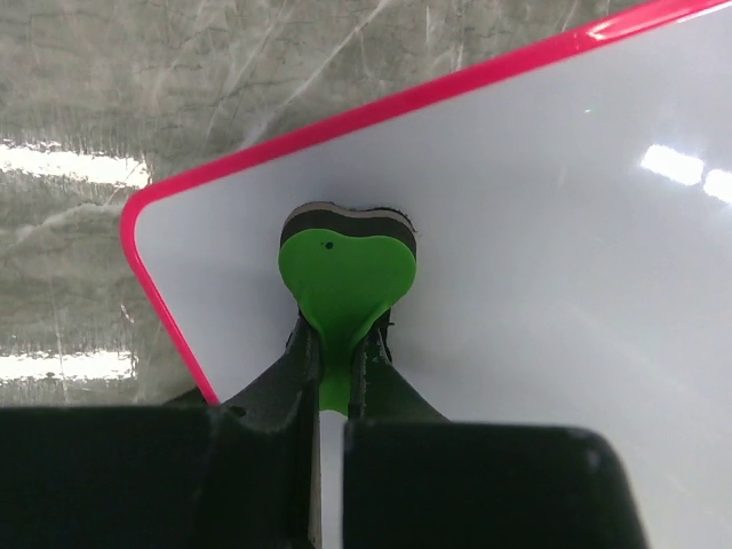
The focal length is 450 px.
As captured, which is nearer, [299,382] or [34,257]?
[299,382]

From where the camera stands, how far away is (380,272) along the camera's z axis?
0.391 feet

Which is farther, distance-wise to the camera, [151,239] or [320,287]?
[151,239]

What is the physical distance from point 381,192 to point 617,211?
66 millimetres

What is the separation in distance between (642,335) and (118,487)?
15.5cm

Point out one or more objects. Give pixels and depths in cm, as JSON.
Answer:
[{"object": "green eraser", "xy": [343, 275], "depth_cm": 11.9}]

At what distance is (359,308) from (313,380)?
3.1cm

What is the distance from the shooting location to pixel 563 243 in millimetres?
132

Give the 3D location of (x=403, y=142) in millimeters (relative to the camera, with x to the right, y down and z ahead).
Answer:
(10, -36, 120)

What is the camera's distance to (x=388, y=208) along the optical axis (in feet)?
0.428

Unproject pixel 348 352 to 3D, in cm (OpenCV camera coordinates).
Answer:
(-0.4, 2.0, 11.9)

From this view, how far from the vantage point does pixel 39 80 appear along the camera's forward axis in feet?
0.547

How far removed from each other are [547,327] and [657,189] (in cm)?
5.4

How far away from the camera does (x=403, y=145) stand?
0.121 metres

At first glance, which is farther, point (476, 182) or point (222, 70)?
point (222, 70)

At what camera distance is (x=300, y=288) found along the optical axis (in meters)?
0.121

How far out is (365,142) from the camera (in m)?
0.122

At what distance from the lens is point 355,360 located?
11.1 centimetres
